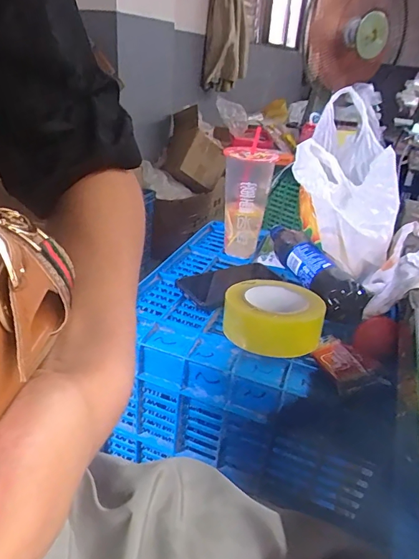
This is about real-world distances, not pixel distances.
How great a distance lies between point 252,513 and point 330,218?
447mm

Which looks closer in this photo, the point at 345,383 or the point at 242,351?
the point at 345,383

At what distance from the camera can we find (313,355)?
1.631 ft

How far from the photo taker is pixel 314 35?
1570 millimetres

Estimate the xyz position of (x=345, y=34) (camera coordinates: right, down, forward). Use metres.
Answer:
(0.473, -0.850, 1.456)

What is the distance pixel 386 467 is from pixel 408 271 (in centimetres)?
22.3

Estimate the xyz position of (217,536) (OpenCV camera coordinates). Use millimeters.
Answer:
(6, 179, 292)

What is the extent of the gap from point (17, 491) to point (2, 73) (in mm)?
202

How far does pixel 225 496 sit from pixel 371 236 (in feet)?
1.467

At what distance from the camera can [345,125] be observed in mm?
1300

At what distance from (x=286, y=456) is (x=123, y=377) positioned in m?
0.355

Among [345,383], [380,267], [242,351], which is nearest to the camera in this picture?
[345,383]

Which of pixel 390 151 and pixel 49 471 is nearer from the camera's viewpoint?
pixel 49 471

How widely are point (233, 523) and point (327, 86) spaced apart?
5.094ft

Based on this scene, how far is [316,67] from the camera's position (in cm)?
158.2

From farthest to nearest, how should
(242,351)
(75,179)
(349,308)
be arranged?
(349,308)
(242,351)
(75,179)

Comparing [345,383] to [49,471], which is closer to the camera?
[49,471]

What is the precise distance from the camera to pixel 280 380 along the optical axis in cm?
47.4

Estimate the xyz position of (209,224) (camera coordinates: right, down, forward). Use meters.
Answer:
(0.001, -0.116, 0.879)

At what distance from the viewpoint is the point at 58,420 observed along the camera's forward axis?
151 millimetres

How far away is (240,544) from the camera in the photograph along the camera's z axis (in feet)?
0.948

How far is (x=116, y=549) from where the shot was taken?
0.818 ft

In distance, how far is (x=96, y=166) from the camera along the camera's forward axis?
291 millimetres
